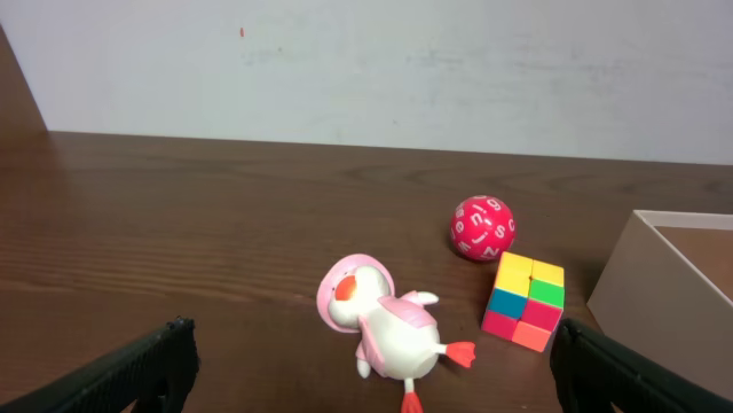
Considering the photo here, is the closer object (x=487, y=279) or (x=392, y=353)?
(x=392, y=353)

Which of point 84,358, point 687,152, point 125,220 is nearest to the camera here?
point 84,358

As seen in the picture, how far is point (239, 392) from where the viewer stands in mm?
251

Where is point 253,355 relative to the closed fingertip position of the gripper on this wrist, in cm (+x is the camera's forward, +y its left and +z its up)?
(18.1, 8.6, -7.6)

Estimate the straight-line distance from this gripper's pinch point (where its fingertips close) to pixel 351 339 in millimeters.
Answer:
209

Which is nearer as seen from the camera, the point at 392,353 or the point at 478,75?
the point at 392,353

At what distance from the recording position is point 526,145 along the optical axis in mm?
601

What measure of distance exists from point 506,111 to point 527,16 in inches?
5.21

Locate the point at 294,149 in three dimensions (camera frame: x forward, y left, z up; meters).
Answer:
(0.591, 0.119, 0.091)

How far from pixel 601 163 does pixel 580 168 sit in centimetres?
5.3

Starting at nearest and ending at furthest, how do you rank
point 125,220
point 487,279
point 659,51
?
point 487,279 → point 125,220 → point 659,51

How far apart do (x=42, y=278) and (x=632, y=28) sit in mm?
745

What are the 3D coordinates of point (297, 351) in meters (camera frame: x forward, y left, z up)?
(0.281, 0.055, -0.109)

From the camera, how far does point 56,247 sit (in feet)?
1.207

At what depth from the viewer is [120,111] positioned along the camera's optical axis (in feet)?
1.914

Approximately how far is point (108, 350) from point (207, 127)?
403mm

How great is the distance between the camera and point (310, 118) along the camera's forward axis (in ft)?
1.918

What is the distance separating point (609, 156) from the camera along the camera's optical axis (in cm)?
61.0

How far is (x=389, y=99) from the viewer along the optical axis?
22.24 inches

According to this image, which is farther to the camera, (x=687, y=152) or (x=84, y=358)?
(x=687, y=152)

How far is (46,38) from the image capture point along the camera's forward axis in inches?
20.63

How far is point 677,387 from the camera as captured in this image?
6.1 centimetres

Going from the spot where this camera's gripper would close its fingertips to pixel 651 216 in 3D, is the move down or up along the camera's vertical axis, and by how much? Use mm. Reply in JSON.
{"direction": "up", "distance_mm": 27}

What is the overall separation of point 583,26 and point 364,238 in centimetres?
42.1

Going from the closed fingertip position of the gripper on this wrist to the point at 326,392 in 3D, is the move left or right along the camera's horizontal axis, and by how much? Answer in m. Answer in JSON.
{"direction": "left", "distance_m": 0.028}

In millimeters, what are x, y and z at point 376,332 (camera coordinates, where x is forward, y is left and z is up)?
(250, -4, -84)

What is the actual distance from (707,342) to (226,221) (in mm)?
416
